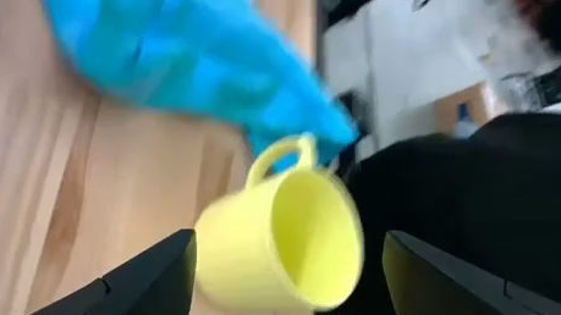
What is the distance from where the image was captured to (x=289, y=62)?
14.48 inches

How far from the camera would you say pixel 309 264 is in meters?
0.269

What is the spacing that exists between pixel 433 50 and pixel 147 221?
3.748 metres

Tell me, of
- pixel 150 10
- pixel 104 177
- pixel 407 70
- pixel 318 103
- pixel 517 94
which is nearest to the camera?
pixel 104 177

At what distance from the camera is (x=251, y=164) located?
34.6 cm

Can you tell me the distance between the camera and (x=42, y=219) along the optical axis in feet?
0.703

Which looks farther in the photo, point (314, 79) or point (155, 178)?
point (314, 79)

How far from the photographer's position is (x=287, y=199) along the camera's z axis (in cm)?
27.1

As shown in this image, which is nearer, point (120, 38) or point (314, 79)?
point (120, 38)

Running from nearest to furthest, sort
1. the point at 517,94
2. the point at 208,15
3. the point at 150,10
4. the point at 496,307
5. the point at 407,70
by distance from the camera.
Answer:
1. the point at 496,307
2. the point at 150,10
3. the point at 208,15
4. the point at 407,70
5. the point at 517,94

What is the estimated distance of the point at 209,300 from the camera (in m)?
0.275

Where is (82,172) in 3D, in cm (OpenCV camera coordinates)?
(-12.3, 0.9, 23.9)

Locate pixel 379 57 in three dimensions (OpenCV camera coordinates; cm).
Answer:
(67.0, -67.4, 276.9)

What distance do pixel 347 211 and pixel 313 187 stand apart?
2.8cm

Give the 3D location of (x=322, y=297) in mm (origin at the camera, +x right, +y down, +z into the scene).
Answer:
(25, 85, 236)

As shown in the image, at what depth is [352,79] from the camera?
2.406 meters

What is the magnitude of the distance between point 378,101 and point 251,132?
2330 millimetres

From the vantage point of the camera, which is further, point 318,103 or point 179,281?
point 318,103

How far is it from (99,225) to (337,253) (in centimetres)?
15.2

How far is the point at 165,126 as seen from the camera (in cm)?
29.5

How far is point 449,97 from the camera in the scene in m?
3.185

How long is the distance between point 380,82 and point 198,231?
2.546 metres

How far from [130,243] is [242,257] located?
0.248 ft
